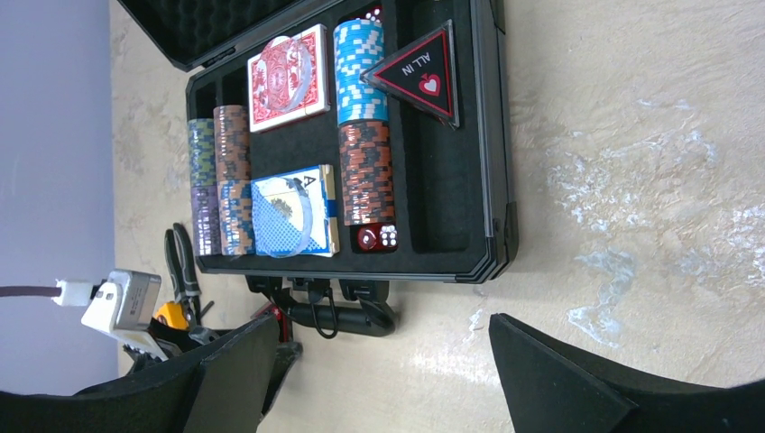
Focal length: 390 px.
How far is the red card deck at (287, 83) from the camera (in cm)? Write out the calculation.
Real span ≈ 6.5 cm
Endpoints: (285, 36), (289, 121)
Apparent span = √((289 - 285)² + (121 - 36)²) = 85 px
Depth = focal length · real span / apparent span = 390 · 6.5 / 85 = 29.8 cm
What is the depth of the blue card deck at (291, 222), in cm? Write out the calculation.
Real span ≈ 6.5 cm
Endpoints: (287, 173), (294, 255)
Apparent span = √((294 - 287)² + (255 - 173)²) = 82 px
Depth = focal length · real span / apparent span = 390 · 6.5 / 82 = 30.9 cm
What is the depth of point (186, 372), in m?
0.08
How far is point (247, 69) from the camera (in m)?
0.36
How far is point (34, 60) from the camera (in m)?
0.60
